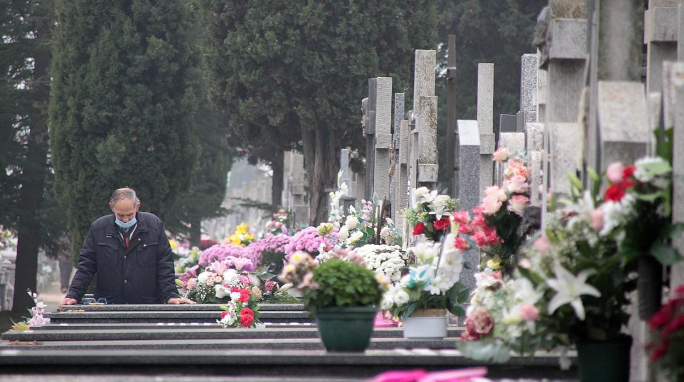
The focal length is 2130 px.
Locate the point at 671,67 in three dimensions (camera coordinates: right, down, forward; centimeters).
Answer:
(130, -49, 839)

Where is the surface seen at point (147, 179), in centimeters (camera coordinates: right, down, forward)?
(-378, -23, 4153)

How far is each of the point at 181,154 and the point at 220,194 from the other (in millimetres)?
13836

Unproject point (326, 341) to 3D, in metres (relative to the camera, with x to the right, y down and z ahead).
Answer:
(-0.07, 0.66, 9.37)

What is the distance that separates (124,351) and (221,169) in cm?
4760

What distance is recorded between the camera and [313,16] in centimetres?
4109

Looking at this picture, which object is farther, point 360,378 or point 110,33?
point 110,33

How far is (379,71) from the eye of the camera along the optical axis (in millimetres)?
41500

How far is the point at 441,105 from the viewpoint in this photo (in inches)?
1944

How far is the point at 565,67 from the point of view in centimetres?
1097

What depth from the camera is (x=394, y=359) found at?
8.80m

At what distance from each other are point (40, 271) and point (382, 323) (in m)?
46.7

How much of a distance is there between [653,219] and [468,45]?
4350 centimetres

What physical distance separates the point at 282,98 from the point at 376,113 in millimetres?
16864

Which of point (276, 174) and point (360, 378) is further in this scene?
point (276, 174)

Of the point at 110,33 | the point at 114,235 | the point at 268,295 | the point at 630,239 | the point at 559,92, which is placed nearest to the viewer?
the point at 630,239

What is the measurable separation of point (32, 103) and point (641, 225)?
37.9 meters

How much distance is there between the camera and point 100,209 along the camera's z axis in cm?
4066

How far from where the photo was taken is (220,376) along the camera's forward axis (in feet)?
28.6

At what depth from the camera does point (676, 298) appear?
24.5 feet

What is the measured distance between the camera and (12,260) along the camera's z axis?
186 ft

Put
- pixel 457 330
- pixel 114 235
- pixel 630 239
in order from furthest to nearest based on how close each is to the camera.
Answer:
pixel 114 235
pixel 457 330
pixel 630 239

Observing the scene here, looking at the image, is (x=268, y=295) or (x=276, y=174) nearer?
(x=268, y=295)
